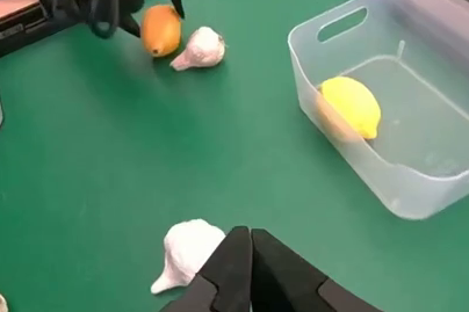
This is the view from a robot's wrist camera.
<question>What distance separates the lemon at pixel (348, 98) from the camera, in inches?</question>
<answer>13.3</answer>
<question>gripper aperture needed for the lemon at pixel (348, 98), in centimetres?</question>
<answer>5.4</answer>
